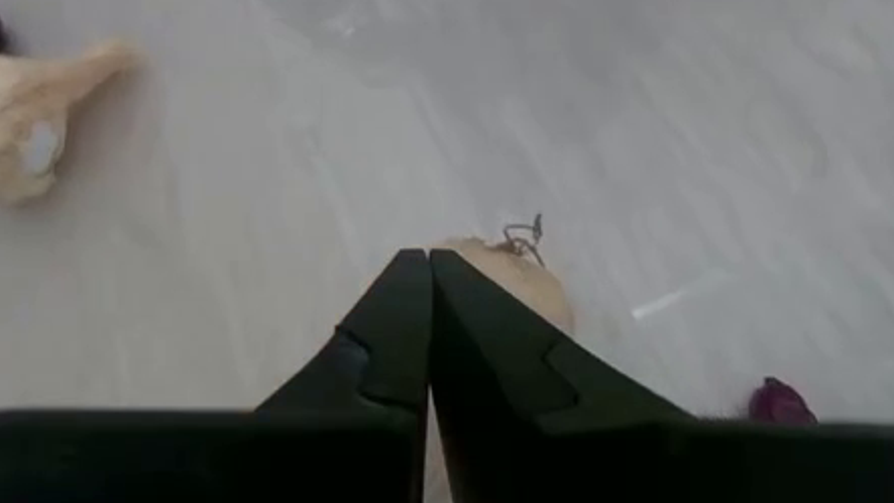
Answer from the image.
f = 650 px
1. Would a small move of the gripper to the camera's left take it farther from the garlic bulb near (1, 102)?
no
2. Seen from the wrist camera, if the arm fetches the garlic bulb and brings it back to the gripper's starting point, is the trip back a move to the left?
no
